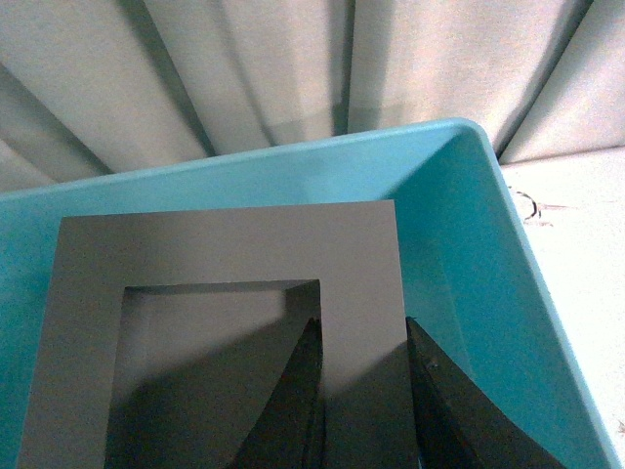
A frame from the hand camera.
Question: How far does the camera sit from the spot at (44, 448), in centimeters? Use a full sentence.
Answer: The depth of the spot at (44, 448) is 8.8 cm.

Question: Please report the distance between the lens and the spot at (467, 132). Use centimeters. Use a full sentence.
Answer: In this image, the depth of the spot at (467, 132) is roughly 18.4 cm.

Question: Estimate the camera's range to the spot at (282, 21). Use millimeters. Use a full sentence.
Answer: The spot at (282, 21) is at a depth of 160 mm.

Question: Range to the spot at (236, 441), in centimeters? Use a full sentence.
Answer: Seen from the camera, the spot at (236, 441) lies at a depth of 9.4 cm.

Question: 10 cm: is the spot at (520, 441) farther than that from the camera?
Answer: no

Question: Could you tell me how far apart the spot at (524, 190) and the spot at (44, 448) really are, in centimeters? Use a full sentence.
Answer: The distance of the spot at (524, 190) from the spot at (44, 448) is about 30.0 cm.

